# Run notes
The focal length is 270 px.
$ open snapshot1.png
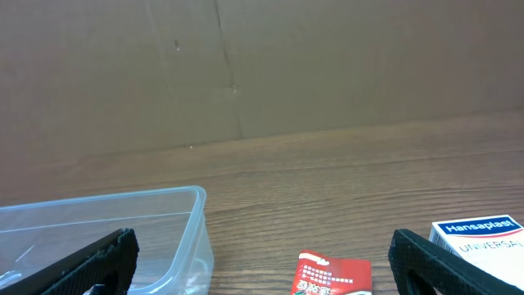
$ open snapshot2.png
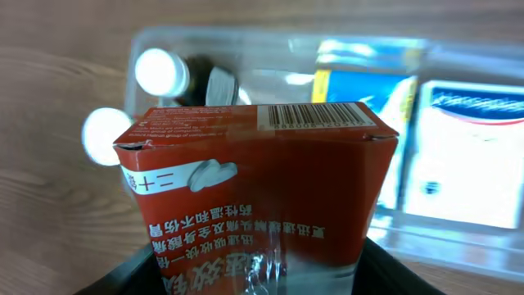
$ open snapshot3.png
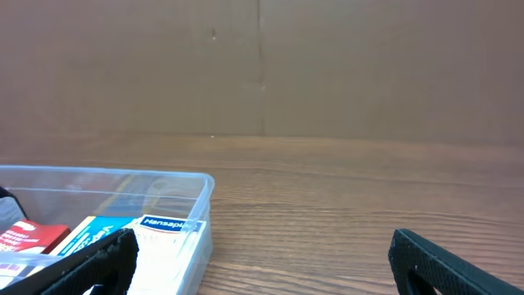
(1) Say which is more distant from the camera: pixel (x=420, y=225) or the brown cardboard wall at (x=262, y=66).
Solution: The brown cardboard wall at (x=262, y=66).
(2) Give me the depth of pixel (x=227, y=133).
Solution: Maybe 0.656 m.
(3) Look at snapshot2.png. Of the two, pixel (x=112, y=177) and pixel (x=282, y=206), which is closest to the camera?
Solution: Pretty sure it's pixel (x=282, y=206).
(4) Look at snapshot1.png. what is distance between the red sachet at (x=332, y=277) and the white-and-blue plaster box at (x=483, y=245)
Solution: My estimate is 0.144 m.
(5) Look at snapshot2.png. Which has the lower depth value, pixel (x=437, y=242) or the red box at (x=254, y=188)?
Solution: The red box at (x=254, y=188) is nearer.
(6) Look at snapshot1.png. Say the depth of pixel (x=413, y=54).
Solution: Estimated at 0.536 m.
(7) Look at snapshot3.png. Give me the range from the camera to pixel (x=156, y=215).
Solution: Roughly 0.332 m.
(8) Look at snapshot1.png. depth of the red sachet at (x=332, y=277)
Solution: About 0.250 m from the camera.
